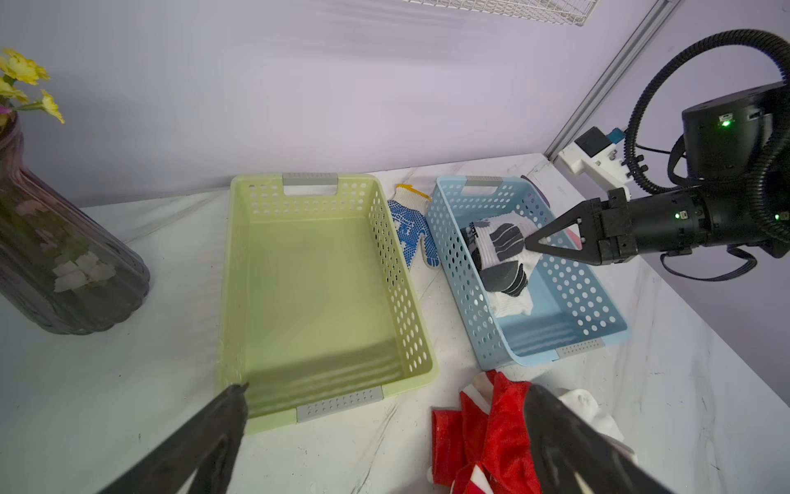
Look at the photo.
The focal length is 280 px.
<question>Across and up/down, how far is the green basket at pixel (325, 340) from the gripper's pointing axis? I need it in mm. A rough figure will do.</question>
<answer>left by 82, then down by 179</answer>
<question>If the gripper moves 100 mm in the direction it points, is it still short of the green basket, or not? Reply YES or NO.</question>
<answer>YES</answer>
